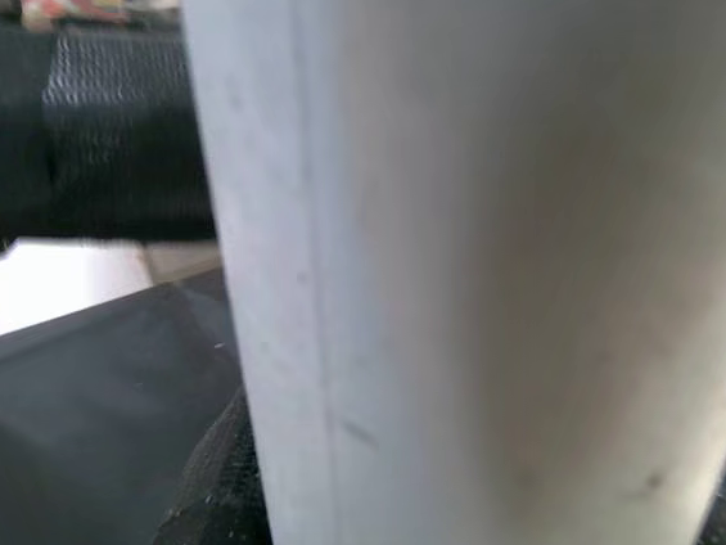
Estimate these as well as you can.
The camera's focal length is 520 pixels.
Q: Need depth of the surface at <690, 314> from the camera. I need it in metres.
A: 0.045 metres
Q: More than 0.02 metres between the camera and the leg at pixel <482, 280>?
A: Yes
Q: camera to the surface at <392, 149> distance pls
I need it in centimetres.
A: 4.0 centimetres
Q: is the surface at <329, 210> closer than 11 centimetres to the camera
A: Yes
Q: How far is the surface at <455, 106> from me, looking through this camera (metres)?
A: 0.038 metres
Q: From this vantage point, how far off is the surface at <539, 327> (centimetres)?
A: 4.4 centimetres
